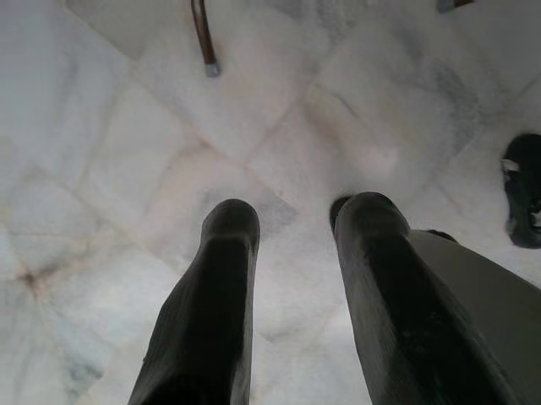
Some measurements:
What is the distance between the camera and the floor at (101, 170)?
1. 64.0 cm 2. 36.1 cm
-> 1
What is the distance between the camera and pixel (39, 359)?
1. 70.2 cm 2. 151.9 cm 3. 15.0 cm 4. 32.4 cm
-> 1
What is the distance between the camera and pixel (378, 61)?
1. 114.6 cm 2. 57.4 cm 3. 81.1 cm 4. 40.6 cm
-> 2
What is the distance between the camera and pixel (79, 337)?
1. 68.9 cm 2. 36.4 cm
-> 1
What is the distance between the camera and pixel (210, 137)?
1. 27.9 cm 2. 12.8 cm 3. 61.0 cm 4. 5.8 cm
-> 3
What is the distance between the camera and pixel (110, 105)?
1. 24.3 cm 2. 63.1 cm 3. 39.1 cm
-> 2
